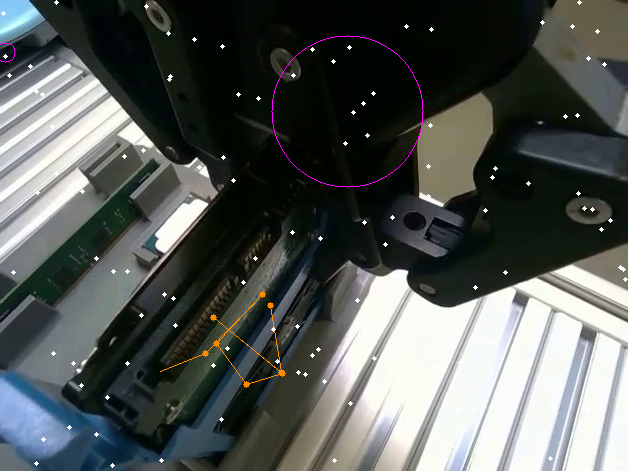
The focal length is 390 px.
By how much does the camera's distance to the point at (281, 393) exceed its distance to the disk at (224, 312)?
About 10.6 centimeters.
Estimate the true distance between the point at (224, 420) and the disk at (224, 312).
About 7.3 centimeters.
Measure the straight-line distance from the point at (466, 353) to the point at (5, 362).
About 24.8 centimeters.
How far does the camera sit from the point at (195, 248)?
About 9.0 centimeters.
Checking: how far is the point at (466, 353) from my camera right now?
About 21.9 centimeters.
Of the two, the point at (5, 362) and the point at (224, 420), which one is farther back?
The point at (5, 362).
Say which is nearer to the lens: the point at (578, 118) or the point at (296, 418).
The point at (578, 118).
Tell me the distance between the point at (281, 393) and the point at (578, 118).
About 18.1 centimeters.
